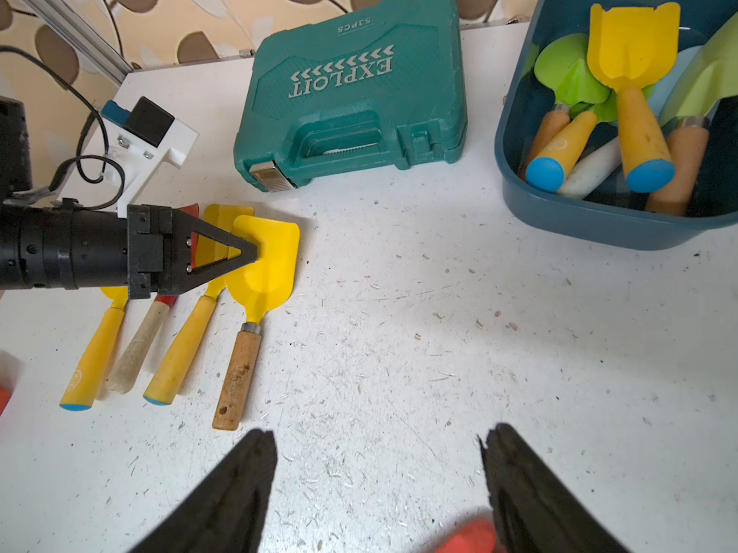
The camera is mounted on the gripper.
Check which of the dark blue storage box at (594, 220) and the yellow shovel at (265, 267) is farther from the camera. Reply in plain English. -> The yellow shovel, by depth.
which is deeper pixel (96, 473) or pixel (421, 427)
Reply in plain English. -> Pixel (96, 473) is the farther one.
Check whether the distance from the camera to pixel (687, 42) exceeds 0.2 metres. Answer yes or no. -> Yes
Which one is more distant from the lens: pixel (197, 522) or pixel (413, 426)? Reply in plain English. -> Probably pixel (413, 426).
